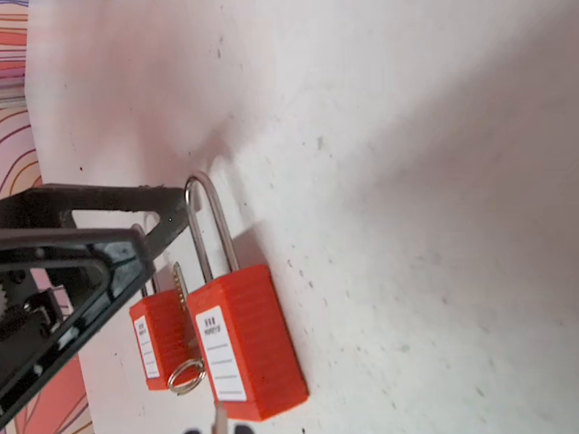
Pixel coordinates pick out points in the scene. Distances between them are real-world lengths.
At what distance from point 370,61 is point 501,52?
0.106 ft

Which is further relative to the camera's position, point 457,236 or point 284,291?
point 284,291

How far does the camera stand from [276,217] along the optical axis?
6.59 inches

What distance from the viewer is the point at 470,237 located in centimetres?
10.8

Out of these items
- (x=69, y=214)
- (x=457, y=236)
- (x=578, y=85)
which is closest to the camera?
(x=578, y=85)

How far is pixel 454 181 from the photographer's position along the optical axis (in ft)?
0.355

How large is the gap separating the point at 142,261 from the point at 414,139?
0.280 ft

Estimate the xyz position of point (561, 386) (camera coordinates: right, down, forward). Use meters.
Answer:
(0.047, 0.028, 0.100)

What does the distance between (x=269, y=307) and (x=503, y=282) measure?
0.280 feet

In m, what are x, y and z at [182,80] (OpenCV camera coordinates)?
(-0.049, -0.057, 0.210)

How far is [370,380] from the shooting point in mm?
145

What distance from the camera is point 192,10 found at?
189 millimetres

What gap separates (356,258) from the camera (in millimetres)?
139

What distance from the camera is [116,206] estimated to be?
212 millimetres

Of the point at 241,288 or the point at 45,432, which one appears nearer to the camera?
the point at 241,288

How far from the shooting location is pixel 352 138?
13.0 centimetres

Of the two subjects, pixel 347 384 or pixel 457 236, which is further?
pixel 347 384

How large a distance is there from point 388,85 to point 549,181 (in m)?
0.040

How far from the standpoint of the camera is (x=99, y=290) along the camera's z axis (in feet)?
0.481

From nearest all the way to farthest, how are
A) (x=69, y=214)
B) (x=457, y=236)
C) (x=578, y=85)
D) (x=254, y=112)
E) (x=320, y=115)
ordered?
(x=578, y=85)
(x=457, y=236)
(x=320, y=115)
(x=254, y=112)
(x=69, y=214)

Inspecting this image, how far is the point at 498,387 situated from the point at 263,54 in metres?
0.105

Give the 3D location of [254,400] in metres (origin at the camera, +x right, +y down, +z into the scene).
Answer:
(-0.013, 0.055, 0.164)

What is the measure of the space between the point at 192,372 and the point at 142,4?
0.177m
